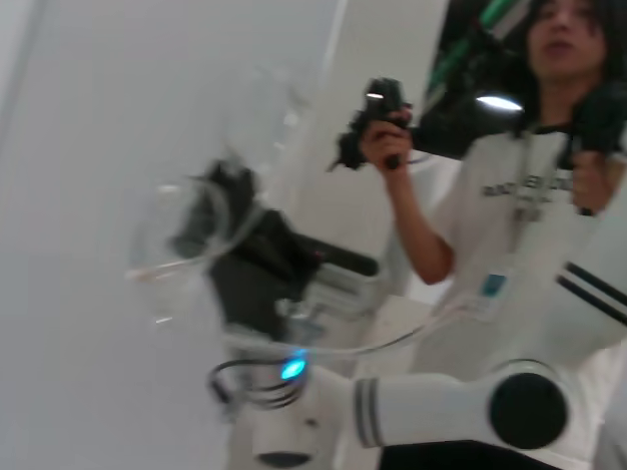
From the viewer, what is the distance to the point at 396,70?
1.87m

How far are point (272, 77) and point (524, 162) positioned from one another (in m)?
0.48

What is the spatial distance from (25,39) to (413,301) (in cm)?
134.3

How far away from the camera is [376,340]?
183.9cm

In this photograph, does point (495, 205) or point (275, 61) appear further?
point (495, 205)

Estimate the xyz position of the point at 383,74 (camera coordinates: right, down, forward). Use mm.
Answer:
(211, -487, 1864)

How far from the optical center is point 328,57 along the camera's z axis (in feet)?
2.83

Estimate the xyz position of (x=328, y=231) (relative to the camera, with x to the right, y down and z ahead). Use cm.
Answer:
(4.4, -0.9, 182.6)

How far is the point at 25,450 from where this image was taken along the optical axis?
77.9 centimetres

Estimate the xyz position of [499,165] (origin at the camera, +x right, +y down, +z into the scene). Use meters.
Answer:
(0.335, -0.125, 1.108)

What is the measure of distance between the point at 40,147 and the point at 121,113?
11.2cm

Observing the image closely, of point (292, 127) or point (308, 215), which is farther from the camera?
point (308, 215)

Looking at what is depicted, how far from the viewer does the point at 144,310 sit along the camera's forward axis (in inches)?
31.76

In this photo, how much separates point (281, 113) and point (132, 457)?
494mm

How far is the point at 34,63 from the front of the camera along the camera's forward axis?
2.643ft

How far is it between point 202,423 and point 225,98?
43.7cm

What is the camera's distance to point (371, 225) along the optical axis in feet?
6.02

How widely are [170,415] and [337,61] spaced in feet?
4.37

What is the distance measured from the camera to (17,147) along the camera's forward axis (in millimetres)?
798

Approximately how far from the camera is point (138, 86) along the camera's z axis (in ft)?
2.69

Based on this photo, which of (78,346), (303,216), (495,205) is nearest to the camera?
(78,346)

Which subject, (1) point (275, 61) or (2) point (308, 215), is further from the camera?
(2) point (308, 215)

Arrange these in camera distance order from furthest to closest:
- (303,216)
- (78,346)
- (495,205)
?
1. (303,216)
2. (495,205)
3. (78,346)
